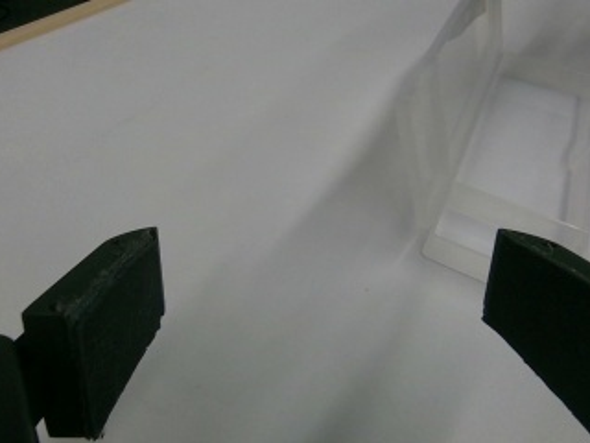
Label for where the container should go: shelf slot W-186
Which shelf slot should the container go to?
Slot W-186

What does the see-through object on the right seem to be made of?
Clear plastic

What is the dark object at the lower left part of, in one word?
Gripper

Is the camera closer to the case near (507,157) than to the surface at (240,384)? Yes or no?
no

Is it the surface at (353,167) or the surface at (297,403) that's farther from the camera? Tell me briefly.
The surface at (353,167), I'd say.

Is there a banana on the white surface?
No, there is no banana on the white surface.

